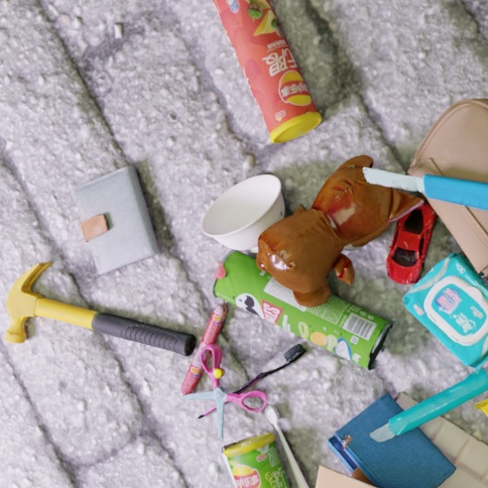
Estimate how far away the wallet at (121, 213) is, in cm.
129.5
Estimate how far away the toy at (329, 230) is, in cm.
114.0
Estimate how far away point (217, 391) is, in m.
1.250
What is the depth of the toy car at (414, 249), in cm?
116.4
